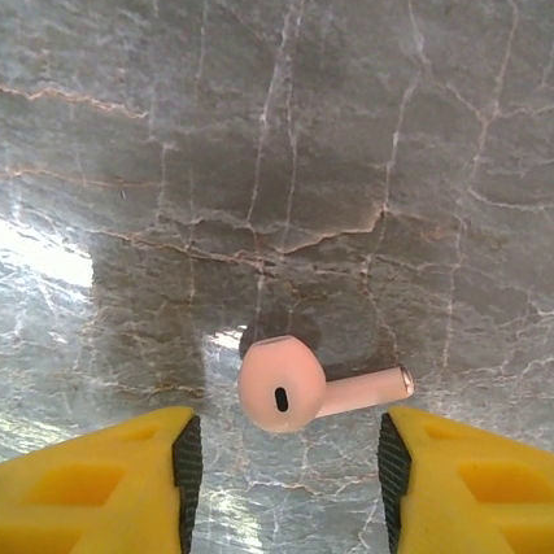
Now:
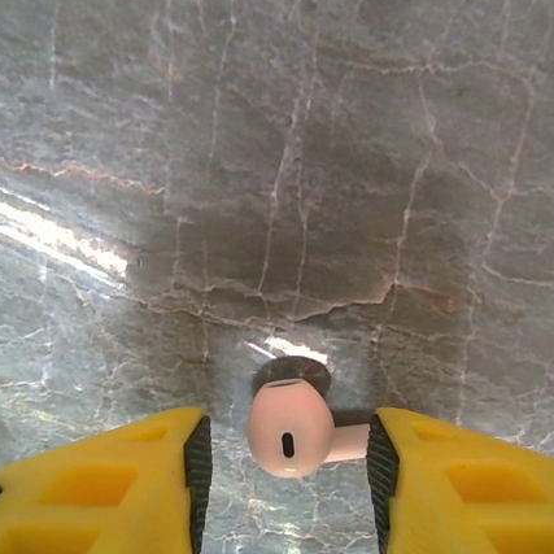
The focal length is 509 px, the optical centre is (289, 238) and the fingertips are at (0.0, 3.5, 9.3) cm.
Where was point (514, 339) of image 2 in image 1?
[498, 266]
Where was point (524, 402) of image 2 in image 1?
[508, 331]
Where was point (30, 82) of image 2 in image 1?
out of view
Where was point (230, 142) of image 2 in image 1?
[218, 61]
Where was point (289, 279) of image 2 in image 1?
[279, 209]
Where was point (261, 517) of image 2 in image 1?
[249, 469]
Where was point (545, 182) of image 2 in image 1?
[528, 103]
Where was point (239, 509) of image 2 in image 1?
[226, 461]
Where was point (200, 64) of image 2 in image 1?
out of view
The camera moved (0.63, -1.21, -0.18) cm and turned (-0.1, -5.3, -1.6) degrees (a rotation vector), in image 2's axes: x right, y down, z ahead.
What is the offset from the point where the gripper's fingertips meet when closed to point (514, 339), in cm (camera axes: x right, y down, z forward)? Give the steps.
Match in image 1: (498, 266)
Lens distortion: small
With the camera's turn undone = (498, 266) rotated by (0.1, 5.3, 1.6) degrees = (554, 273)
Shift in y = 273 − 339 = -66 px
Pixels from centre = 273 − 238 = 35 px
Depth = (focal length × move down − pixels from centre × move ahead) ÷ shift = (509 × (-1.21) − 35 × (-0.18)) ÷ (-66) = (-615.89 − (-6.3)) ÷ (-66) = -609.59 ÷ (-66) = 9.2 cm
Right of the camera = (x − centre x) × depth ÷ focal length = (514 − 289) × 9.2 ÷ 509 = 4.1 cm
Down from the camera = (y − centre y) × depth ÷ focal length = (339 − 238) × 9.2 ÷ 509 = 1.8 cm
From the fingertips = (right, down, depth) − fingertips = (4.1, 1.8, 9.2) − (0.0, 3.5, 9.3) = (4.1, -1.7, -0.1) cm
Would the fingertips close on that exact spot? maybe
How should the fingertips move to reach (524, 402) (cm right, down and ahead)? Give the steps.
Match in image 1: (508, 331)
Lens distortion: small
With the camera's turn undone = (508, 331) rotated by (0.1, 5.3, 1.6) degrees = (563, 341)
Shift in y = 341 − 402 = -61 px
Pixels from centre = 341 − 238 = 103 px
Depth = (focal length × move down − pixels from centre × move ahead) ÷ shift = (509 × (-1.21) − 103 × (-0.18)) ÷ (-61) = (-615.89 − (-18.54)) ÷ (-61) = -597.35 ÷ (-61) = 9.8 cm
Right of the camera = (x − centre x) × depth ÷ focal length = (524 − 289) × 9.8 ÷ 509 = 4.5 cm
Down from the camera = (y − centre y) × depth ÷ focal length = (402 − 238) × 9.8 ÷ 509 = 3.2 cm
From the fingertips = (right, down, depth) − fingertips = (4.5, 3.2, 9.8) − (0.0, 3.5, 9.3) = (4.5, -0.3, 0.5) cm
Would the fingertips close on that exact spot? maybe
